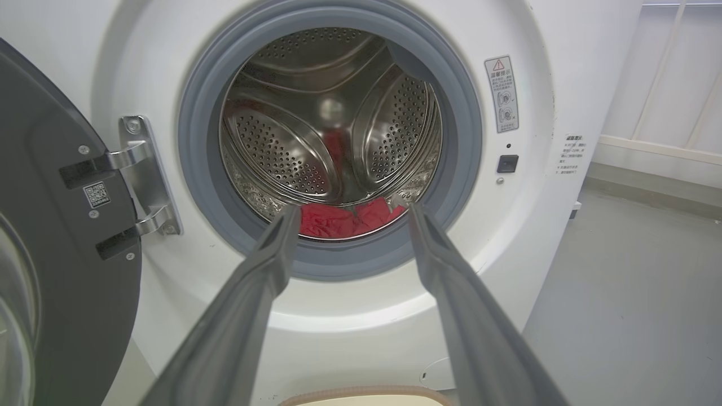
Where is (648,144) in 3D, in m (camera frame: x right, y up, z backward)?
(1.459, 0.258, -1.336)

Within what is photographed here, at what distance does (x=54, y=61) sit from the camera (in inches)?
9.15

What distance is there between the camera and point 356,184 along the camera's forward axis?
30.11 inches

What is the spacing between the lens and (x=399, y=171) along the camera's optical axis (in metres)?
0.751

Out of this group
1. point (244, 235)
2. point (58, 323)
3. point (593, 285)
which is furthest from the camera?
point (593, 285)

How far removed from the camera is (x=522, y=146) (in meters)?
0.327

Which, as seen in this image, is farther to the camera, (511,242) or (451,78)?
(511,242)

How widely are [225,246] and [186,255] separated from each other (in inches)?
2.08

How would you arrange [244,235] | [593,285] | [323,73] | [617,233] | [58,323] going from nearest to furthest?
[58,323]
[244,235]
[323,73]
[593,285]
[617,233]

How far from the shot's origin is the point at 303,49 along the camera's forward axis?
22.53 inches

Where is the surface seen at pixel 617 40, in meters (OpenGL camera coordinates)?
(0.257, 0.154, -0.263)

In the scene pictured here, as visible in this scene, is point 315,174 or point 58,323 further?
point 315,174

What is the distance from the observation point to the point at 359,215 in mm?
593

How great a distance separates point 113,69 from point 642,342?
3.517 feet

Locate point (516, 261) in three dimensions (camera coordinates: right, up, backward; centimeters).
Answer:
(21.8, -9.1, -38.3)

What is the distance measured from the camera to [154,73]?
26.2cm

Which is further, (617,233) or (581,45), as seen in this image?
(617,233)

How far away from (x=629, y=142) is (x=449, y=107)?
1684 mm

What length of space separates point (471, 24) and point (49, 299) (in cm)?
45.0

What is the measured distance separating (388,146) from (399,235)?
0.370 m

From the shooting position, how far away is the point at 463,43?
272mm

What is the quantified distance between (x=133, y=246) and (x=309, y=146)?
46.0 centimetres

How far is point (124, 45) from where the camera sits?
24.4cm
